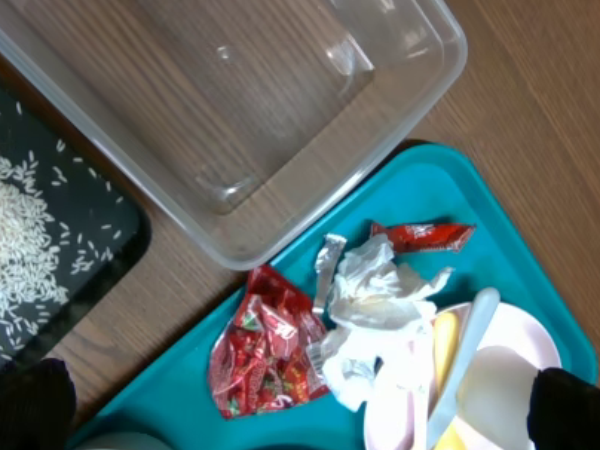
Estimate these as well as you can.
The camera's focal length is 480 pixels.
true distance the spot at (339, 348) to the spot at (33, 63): 9.8 inches.
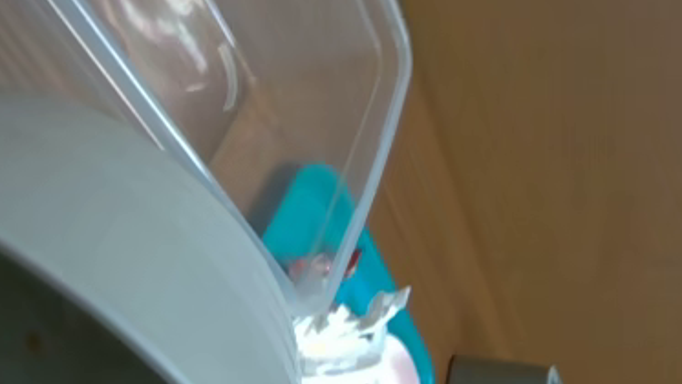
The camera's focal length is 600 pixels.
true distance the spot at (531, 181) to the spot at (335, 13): 17.3 inches.
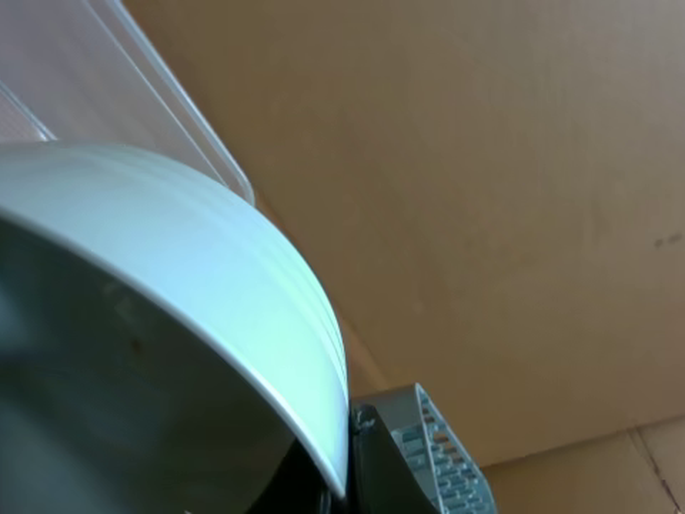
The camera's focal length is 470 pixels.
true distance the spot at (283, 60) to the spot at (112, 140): 11.2 inches.
